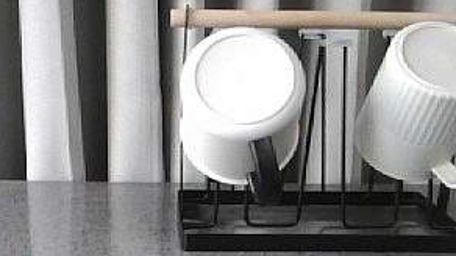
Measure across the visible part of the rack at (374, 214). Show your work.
True size ~ 18.6 cm
Opposite edges: (326, 249), (327, 11)
Size in the image = sqrt((327 - 326)**2 + (249 - 11)**2) = 238 px
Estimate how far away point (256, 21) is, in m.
0.599
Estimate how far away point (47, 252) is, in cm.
58.0
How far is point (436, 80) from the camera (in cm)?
53.6
